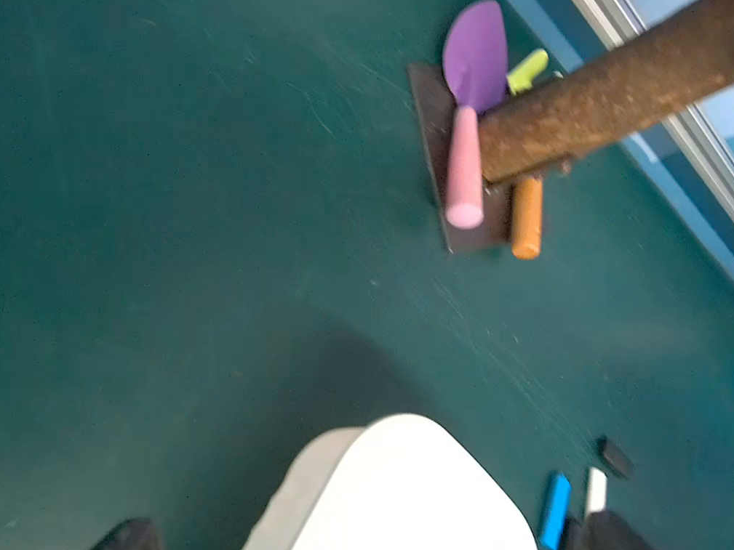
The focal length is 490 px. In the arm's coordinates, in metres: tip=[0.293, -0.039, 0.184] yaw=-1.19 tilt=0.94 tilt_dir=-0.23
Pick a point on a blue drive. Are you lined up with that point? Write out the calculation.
Blue drive: pixel (559, 491)
Where the gripper would land if lowered vertically: (152, 426)
Error right in the image ≈ 0.306 m
Error up in the image ≈ -0.067 m
Image right, in the arm's axes = (cos(yaw), sin(yaw)) = (cos(-1.19), sin(-1.19)) = (0.372, -0.928)
Image up, in the arm's axes = (-sin(yaw), cos(yaw)) = (0.928, 0.372)
Move = error right * image right + error up * image up = 0.306 * (0.372, -0.928) + (-0.067) * (0.928, 0.372) = (0.052, -0.309) m
Target = tip + move = (0.293, -0.039) + (0.052, -0.309) = (0.345, -0.348) m
Distance to move = sqrt(0.052^2 + (-0.309)^2) = 0.313 m
Lined up (within 0.02 m)? 0.313 >= 0.02, so no
